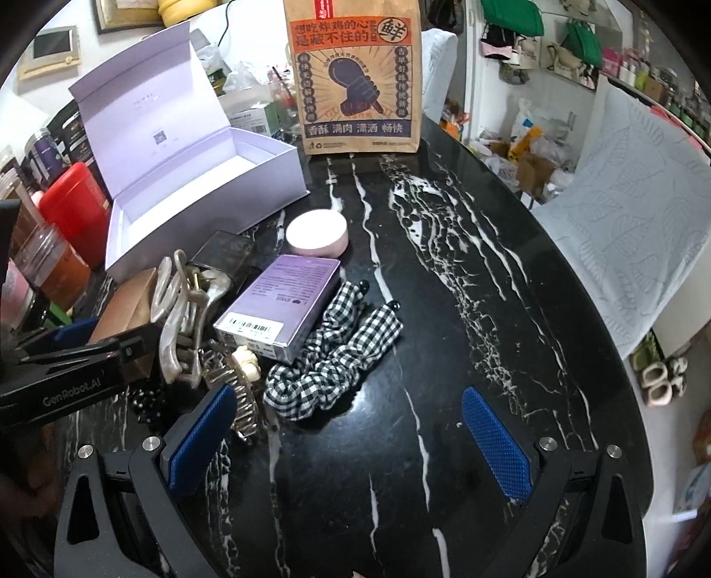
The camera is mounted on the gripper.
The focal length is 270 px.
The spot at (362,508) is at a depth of 5 inches.
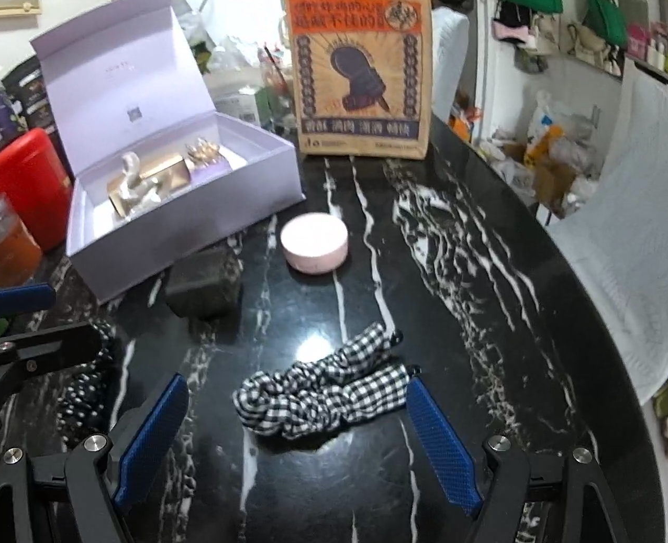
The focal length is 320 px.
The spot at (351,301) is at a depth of 9 inches.
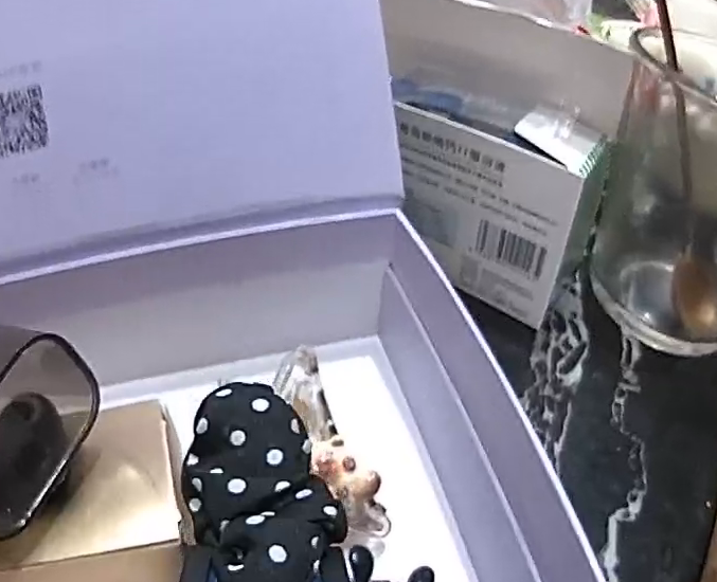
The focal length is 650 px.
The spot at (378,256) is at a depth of 8 inches.
